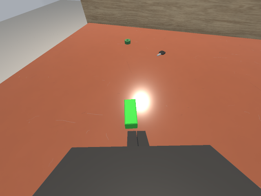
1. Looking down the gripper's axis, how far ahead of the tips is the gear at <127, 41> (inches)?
14.8
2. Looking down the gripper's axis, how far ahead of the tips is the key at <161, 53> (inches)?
12.4
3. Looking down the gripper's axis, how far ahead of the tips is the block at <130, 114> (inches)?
3.9
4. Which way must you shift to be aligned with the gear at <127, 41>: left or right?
left
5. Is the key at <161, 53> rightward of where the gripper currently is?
yep
